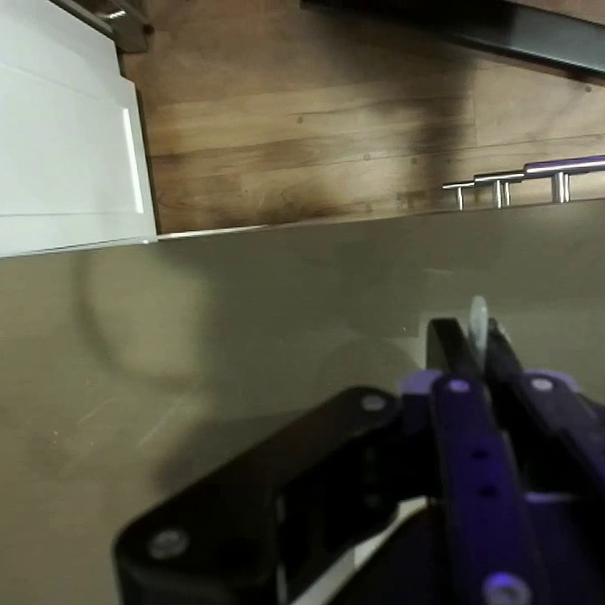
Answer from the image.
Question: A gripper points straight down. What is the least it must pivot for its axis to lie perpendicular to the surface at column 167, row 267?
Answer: 0°

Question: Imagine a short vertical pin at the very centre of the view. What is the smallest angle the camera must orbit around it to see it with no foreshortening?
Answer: 79°

